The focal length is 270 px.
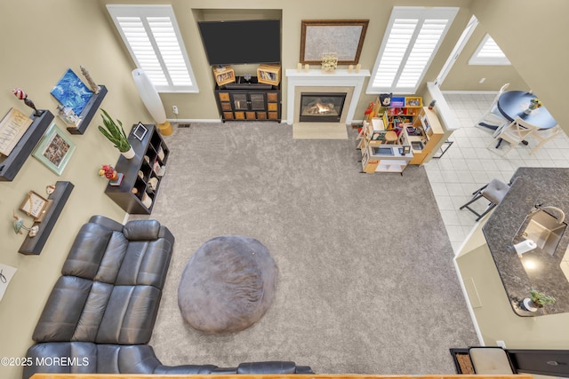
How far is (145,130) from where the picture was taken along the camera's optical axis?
438 cm

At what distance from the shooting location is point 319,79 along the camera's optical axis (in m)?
4.53

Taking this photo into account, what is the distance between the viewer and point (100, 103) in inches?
140

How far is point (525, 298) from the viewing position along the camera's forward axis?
8.54ft

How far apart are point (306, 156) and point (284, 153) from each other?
1.40 ft

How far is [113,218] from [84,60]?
2181 mm

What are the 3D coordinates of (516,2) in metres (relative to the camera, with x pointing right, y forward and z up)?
(2.50, 2.87, 2.01)

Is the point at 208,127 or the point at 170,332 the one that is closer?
the point at 170,332

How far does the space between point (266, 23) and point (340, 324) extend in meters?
4.39

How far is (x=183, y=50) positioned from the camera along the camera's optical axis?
417 centimetres

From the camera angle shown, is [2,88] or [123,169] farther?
[123,169]

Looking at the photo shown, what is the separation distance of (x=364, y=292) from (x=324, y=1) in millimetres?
4029

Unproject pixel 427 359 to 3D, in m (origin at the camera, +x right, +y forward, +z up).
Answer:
(1.72, 3.23, -2.05)

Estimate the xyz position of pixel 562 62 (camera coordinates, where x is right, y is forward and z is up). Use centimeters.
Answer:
(248, 238, 113)

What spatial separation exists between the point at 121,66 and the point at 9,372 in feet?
13.3

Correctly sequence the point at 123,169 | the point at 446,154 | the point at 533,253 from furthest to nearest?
the point at 446,154 > the point at 123,169 > the point at 533,253

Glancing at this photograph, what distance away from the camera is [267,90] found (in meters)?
4.83

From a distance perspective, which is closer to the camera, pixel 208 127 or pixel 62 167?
pixel 62 167

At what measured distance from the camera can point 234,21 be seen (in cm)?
396

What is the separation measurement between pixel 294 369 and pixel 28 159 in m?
3.44

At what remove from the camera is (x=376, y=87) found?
4.75 meters

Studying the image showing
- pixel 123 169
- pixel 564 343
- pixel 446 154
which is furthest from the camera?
pixel 446 154

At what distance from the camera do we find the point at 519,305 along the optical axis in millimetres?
2611
